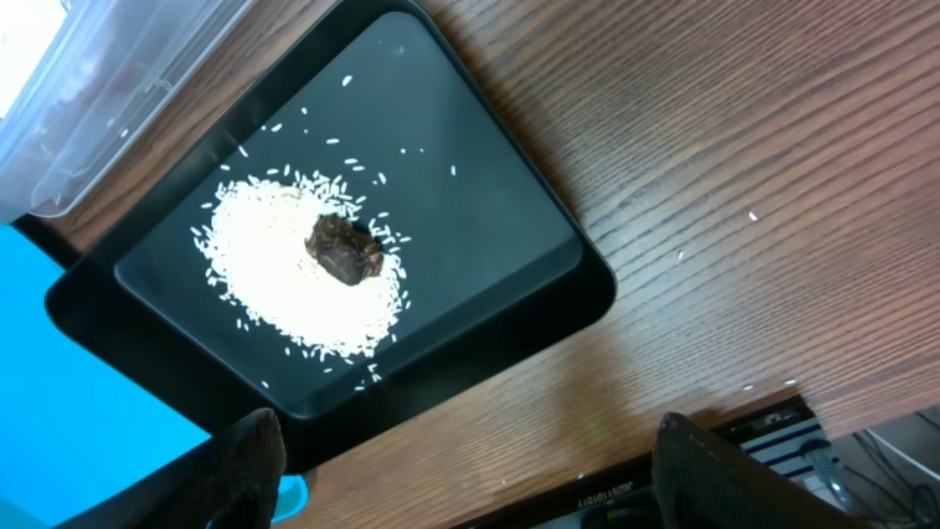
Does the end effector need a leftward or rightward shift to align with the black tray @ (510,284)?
right
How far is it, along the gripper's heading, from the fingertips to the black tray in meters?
0.183 metres
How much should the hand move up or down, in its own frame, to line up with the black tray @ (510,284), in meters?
down: 0.059 metres
